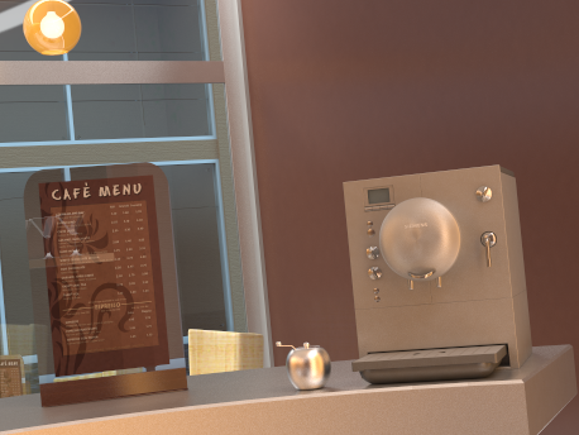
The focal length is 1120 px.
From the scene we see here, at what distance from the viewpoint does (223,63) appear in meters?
7.34

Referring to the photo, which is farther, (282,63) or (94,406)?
(282,63)

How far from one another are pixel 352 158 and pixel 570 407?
215 centimetres

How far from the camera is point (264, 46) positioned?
7.09 meters

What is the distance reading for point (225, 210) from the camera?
287 inches

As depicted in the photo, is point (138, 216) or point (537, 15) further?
point (537, 15)

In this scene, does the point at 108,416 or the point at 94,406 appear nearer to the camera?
the point at 108,416

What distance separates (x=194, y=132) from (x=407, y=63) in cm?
200

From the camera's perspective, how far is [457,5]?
5188 millimetres

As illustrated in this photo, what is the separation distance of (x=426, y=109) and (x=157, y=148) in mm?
2197

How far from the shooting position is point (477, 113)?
16.7 ft

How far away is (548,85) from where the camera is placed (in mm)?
4549

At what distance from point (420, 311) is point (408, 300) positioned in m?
0.03

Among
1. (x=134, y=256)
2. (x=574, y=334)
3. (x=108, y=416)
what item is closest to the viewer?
(x=108, y=416)

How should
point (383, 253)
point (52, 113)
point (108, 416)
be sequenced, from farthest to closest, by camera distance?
point (52, 113), point (383, 253), point (108, 416)

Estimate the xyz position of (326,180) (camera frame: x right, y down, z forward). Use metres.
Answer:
(0.22, -0.22, 6.50)

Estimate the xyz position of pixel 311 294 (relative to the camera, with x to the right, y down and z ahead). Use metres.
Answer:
(0.13, 0.46, 6.76)

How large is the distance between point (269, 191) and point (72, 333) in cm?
520

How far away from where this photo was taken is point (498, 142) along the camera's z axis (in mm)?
4943

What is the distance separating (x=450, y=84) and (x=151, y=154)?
2.43 meters

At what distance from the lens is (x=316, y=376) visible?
1.82m

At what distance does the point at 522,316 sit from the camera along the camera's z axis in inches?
78.1

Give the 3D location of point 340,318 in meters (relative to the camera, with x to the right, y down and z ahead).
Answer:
(0.30, 0.58, 6.46)
